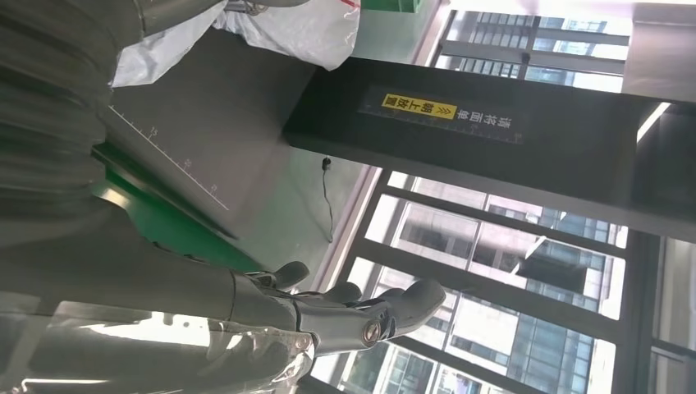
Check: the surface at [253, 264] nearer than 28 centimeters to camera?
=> no
